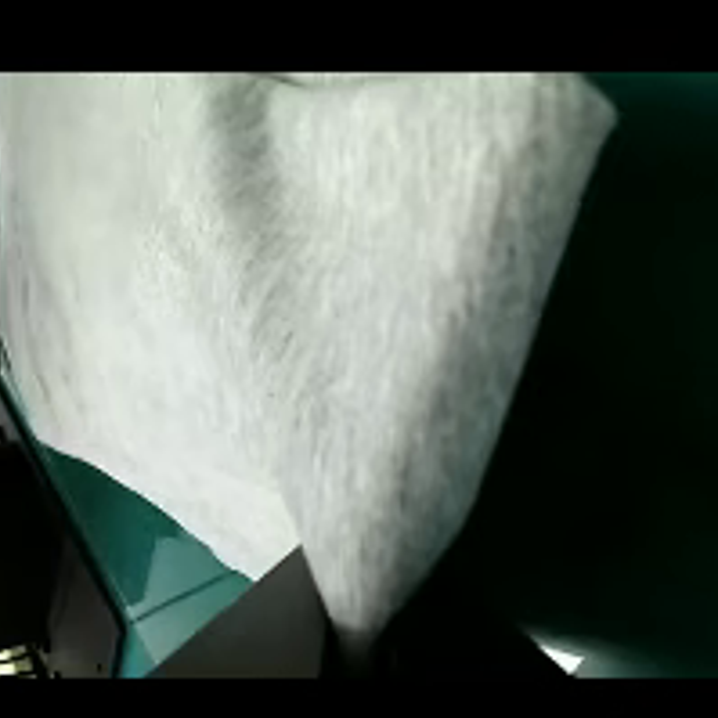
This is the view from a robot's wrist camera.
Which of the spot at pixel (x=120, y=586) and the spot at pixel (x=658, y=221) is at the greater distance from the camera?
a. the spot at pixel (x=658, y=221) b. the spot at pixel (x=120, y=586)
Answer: b
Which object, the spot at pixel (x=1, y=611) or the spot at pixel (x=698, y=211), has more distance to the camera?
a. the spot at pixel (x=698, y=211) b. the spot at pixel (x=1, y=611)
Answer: b
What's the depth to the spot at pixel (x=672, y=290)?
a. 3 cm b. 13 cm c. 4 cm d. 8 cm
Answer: b
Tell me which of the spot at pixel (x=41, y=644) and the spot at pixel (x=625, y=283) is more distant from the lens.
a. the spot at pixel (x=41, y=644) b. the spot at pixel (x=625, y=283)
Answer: a
